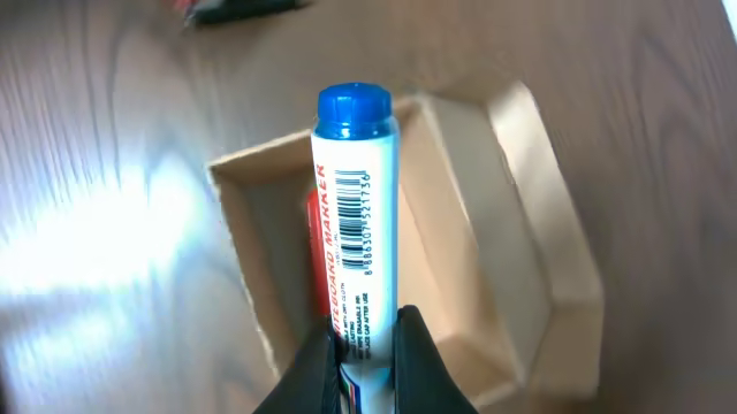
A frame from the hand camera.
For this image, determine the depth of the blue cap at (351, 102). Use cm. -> 6.4
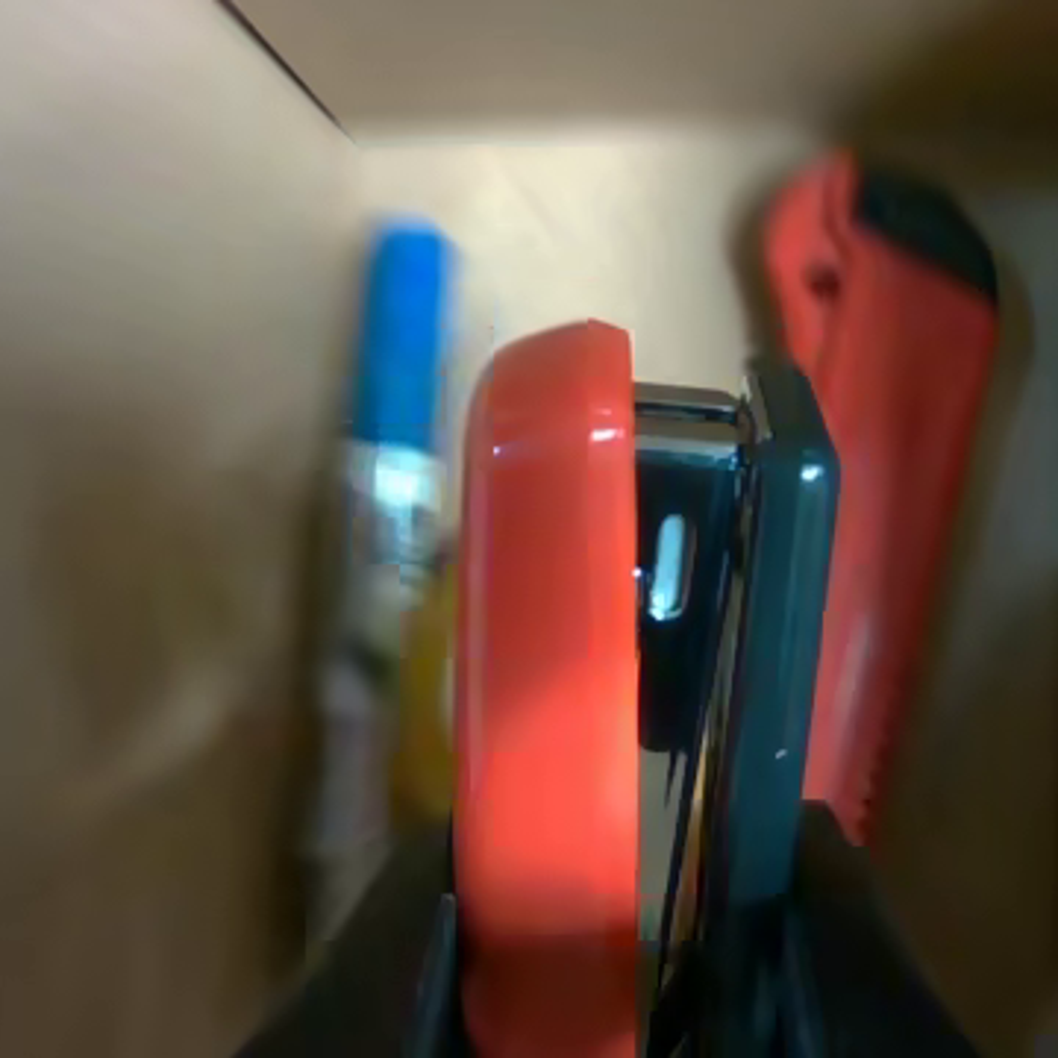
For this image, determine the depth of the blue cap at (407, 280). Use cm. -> 16.6
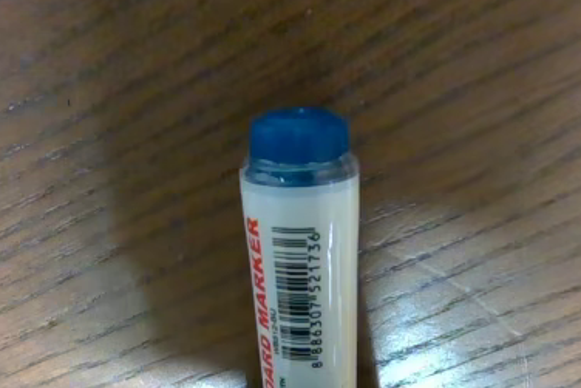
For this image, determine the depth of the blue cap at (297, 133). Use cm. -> 6.6
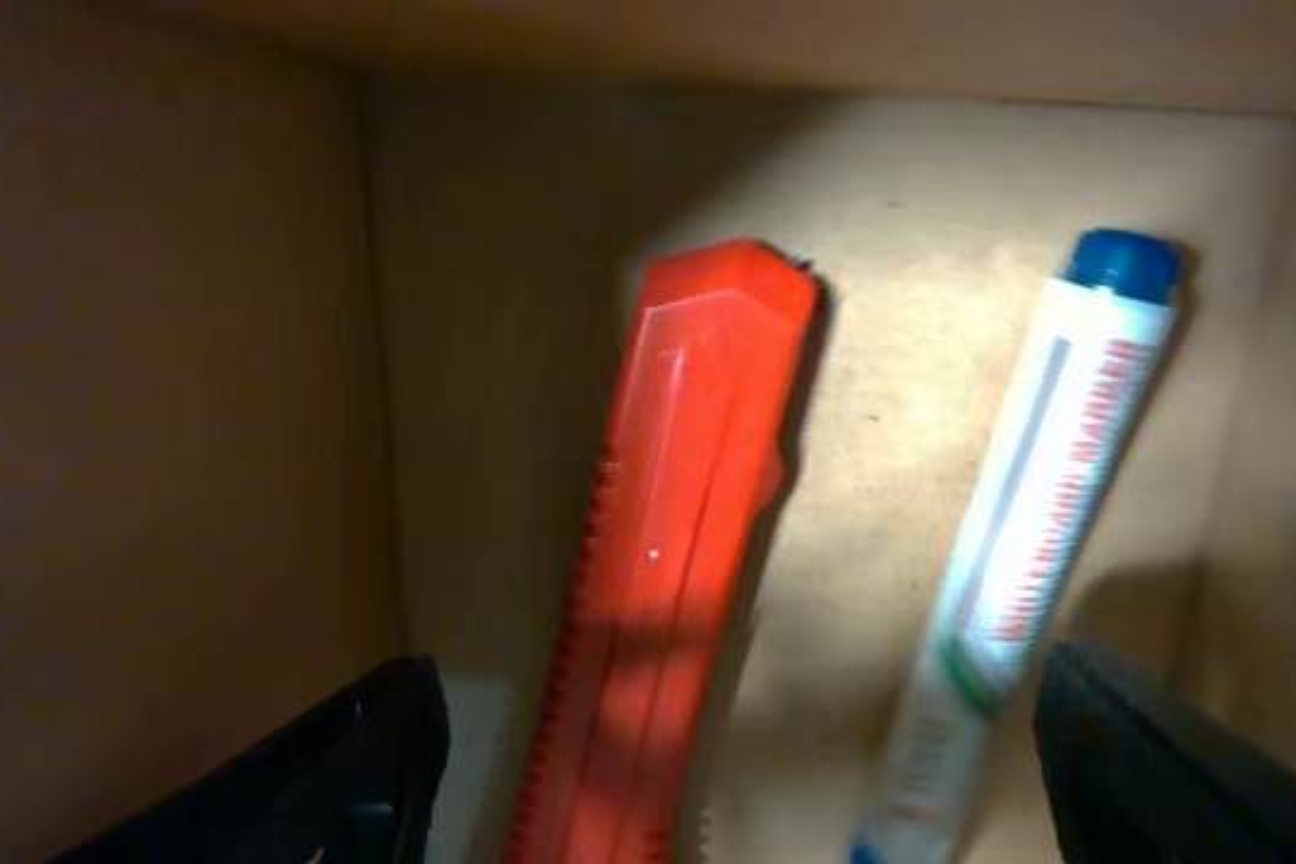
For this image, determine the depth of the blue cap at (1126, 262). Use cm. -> 10.0
